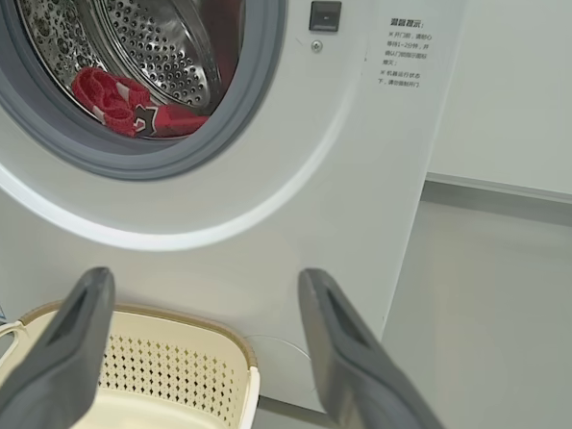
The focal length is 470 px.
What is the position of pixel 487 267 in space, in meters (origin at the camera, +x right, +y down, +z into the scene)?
(0.325, 0.089, 0.857)

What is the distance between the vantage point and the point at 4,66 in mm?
420

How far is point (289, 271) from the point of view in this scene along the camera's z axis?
17.43 inches

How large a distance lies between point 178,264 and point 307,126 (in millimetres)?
187

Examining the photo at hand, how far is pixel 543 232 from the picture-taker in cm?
97.2

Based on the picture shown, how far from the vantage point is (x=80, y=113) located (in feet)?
1.612

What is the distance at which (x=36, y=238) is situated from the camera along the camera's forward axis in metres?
0.491

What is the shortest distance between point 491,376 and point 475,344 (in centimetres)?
5.4

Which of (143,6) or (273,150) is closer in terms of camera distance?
(273,150)

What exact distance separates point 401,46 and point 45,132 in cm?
33.0

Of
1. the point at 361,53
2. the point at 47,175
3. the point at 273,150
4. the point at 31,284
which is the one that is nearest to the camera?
the point at 361,53

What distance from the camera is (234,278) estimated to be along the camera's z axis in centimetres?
46.0

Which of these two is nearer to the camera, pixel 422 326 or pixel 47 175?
pixel 47 175

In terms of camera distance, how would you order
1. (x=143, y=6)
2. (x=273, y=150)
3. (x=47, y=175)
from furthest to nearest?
1. (x=143, y=6)
2. (x=47, y=175)
3. (x=273, y=150)

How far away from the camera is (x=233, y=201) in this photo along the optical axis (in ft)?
1.422

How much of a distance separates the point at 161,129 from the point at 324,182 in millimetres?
189

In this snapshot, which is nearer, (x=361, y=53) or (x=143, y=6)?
(x=361, y=53)

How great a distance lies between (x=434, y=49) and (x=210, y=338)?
0.332 m

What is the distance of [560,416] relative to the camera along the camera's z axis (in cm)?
61.1

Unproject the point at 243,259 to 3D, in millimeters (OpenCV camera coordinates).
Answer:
(-40, 42, 446)

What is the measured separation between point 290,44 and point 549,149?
2.408 ft

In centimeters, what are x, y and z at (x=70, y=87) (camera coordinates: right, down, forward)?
(-24.2, -14.6, 50.8)

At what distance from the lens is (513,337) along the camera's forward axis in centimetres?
72.0
